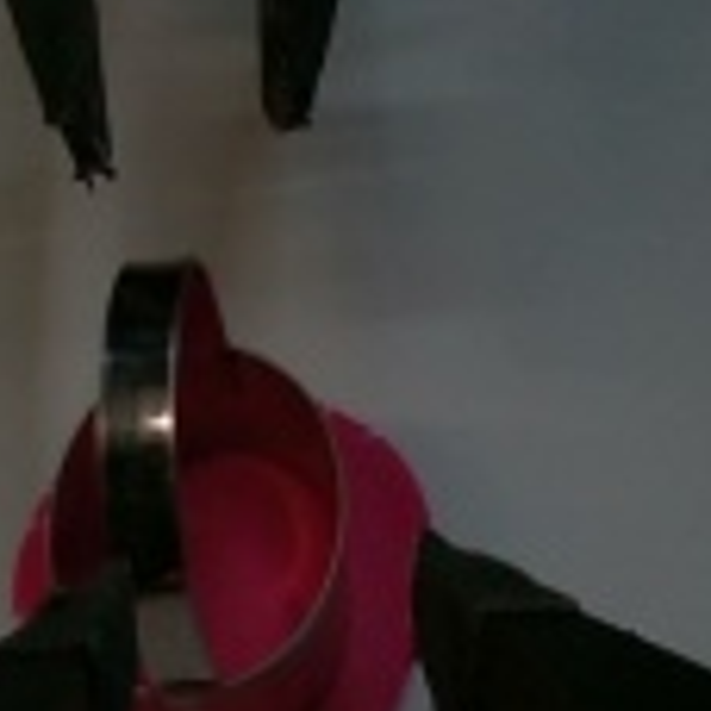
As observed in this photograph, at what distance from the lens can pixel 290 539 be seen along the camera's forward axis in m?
0.196

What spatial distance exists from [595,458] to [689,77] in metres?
0.089

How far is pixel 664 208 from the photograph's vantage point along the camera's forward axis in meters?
0.251

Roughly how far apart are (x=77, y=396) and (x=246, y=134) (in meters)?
0.074

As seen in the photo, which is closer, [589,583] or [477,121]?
[589,583]

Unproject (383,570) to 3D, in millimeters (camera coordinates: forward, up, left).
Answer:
(204, -34, -6)

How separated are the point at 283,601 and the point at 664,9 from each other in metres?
0.167

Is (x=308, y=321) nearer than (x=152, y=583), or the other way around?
(x=152, y=583)

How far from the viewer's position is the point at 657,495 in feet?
0.717

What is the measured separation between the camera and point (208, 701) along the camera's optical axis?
0.559ft

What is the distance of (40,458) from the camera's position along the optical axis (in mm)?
232

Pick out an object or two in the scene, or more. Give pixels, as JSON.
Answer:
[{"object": "cutter", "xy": [202, 489]}]

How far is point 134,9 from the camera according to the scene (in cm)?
29.8

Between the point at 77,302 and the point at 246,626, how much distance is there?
0.320 feet

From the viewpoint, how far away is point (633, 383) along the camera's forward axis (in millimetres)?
231

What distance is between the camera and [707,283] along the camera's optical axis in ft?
0.790

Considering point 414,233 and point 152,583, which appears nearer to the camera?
point 152,583

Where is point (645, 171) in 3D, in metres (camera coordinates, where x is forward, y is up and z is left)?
(0.256, 0.033, -0.070)
